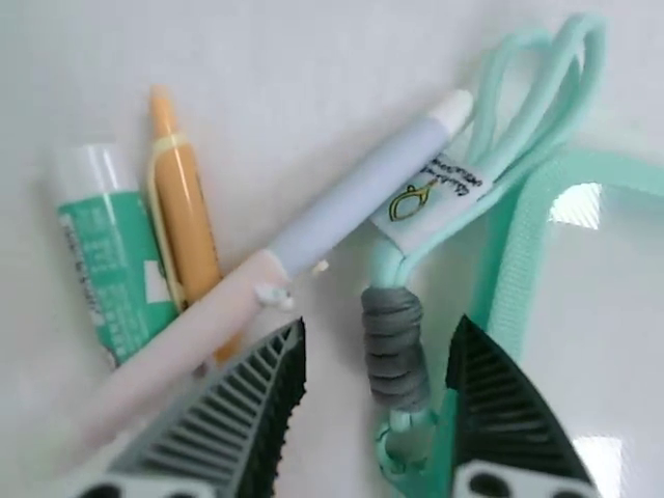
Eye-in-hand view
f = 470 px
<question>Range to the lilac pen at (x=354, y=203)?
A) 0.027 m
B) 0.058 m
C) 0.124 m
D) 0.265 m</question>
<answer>C) 0.124 m</answer>
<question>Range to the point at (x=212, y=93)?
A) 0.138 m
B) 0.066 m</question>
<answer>A) 0.138 m</answer>
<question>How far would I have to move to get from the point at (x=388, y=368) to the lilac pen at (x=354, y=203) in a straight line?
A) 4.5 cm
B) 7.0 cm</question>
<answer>A) 4.5 cm</answer>
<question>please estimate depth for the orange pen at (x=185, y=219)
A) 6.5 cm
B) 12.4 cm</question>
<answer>B) 12.4 cm</answer>
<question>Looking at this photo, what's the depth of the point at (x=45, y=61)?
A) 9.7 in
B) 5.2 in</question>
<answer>B) 5.2 in</answer>
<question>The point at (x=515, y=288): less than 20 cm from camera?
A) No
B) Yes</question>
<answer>B) Yes</answer>
